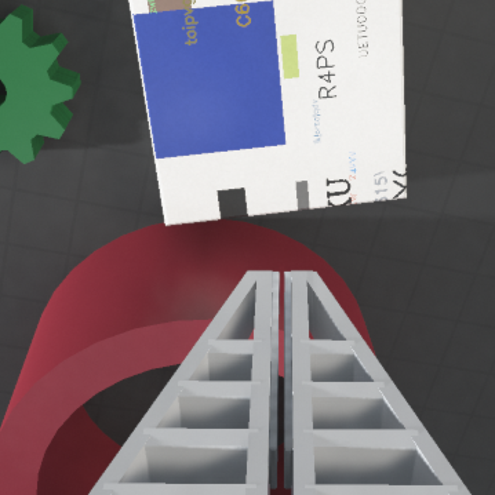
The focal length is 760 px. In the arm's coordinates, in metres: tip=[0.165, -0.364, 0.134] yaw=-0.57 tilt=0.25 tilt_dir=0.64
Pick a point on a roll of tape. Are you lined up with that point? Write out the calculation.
Roll of tape: at (127, 334)
Spot straight below the gripper: (264, 185)
Offset right in the picture ≈ -0.031 m
Offset up in the picture ≈ -0.021 m
Picture right, in the arm's axes = (cos(yaw), sin(yaw)) = (cos(-0.57), sin(-0.57)) = (0.842, -0.540)
Picture up, in the arm's axes = (-sin(yaw), cos(yaw)) = (0.540, 0.842)
Move = offset right × picture right + offset up × picture up = -0.031 × (0.842, -0.540) + (-0.021) × (0.540, 0.842) = (-0.037, -0.001) m
New position = tip + move = (0.165, -0.364) + (-0.037, -0.001) = (0.128, -0.365) m
Distance to move = √((-0.037)² + (-0.001)²) = 0.037 m
Lined up (within 0.02 m)? 0.037 ≥ 0.02, so no
